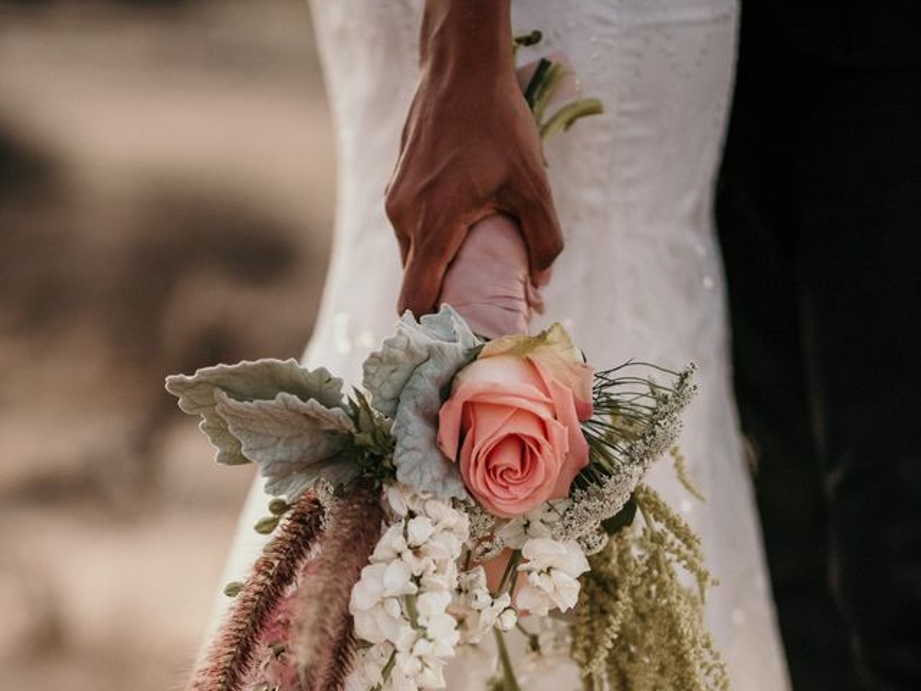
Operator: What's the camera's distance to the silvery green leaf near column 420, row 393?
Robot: The picture puts the silvery green leaf near column 420, row 393 at a depth of 73.8 cm.
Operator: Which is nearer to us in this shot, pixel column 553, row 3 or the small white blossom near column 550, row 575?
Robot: Measured from the camera, the closer of pixel column 553, row 3 and the small white blossom near column 550, row 575 is the small white blossom near column 550, row 575.
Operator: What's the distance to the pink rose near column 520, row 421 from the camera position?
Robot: The z-distance from the camera to the pink rose near column 520, row 421 is 73.0 cm.
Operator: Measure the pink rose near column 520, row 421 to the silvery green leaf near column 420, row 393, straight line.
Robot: Straight-line distance, the pink rose near column 520, row 421 to the silvery green leaf near column 420, row 393: 4.3 cm.
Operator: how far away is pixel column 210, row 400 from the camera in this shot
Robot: Pixel column 210, row 400 has a depth from the camera of 75.3 cm.
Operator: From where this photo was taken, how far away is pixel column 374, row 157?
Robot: The depth of pixel column 374, row 157 is 108.3 cm.
